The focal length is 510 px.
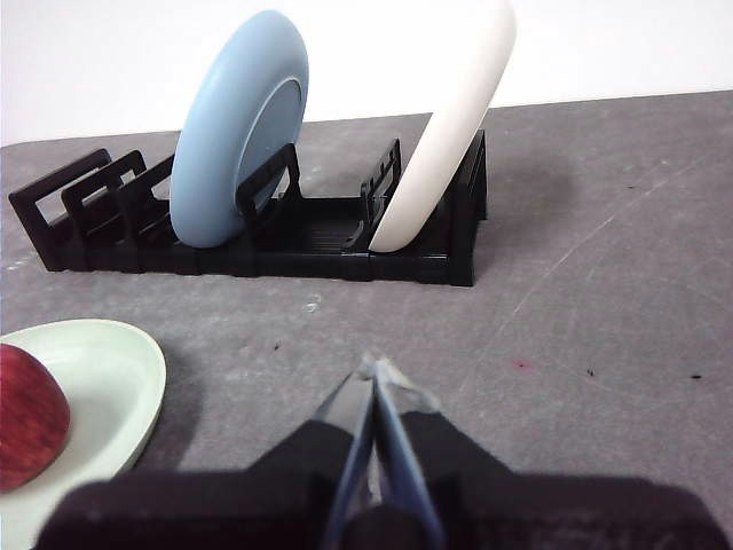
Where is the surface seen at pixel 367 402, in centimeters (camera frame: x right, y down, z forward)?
(-0.2, 2.7, 10.8)

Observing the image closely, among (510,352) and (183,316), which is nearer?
(510,352)

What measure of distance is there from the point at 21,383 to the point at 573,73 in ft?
2.27

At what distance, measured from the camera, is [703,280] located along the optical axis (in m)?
0.34

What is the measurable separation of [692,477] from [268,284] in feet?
1.00

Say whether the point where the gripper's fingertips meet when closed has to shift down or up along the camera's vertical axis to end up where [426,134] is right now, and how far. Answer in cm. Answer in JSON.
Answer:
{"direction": "up", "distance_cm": 10.4}

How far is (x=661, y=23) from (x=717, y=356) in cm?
52.5

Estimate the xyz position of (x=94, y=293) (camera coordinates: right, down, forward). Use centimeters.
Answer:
(-24.0, 1.8, 44.4)

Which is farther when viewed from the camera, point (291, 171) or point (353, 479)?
point (291, 171)

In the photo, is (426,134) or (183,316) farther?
(183,316)

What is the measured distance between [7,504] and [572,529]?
316 mm

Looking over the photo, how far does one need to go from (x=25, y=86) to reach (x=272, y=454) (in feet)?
3.37

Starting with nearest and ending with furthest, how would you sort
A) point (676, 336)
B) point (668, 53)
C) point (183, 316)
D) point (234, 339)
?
point (676, 336) → point (234, 339) → point (183, 316) → point (668, 53)

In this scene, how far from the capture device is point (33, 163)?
0.82 meters

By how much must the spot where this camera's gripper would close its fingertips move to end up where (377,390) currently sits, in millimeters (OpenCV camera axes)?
(0, -1, -22)

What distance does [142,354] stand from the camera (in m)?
0.33

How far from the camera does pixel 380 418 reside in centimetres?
11.0

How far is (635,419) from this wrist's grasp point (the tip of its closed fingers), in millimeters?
186

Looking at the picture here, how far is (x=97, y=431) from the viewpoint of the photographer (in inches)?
11.98

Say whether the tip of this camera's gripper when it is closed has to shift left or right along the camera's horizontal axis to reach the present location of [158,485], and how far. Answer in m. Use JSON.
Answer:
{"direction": "left", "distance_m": 0.023}

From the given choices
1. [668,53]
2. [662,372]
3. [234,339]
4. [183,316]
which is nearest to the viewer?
[662,372]

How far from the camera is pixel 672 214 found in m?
0.42

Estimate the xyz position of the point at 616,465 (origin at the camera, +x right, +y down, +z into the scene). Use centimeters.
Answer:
(11.1, 8.9, 24.0)

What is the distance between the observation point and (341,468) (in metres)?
0.08

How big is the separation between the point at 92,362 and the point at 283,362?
13.1cm

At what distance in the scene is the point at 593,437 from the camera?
0.25 meters

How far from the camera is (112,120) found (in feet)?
2.87
